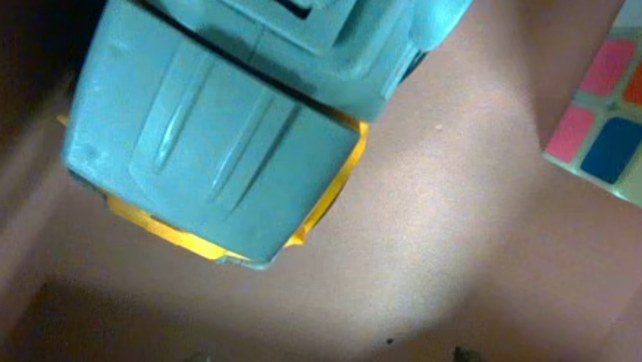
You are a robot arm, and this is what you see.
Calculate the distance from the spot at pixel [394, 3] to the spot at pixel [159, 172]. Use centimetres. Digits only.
4.3

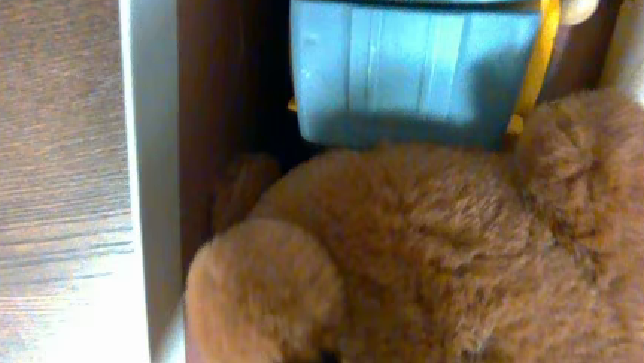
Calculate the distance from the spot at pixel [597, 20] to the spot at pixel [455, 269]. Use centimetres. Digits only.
8.7

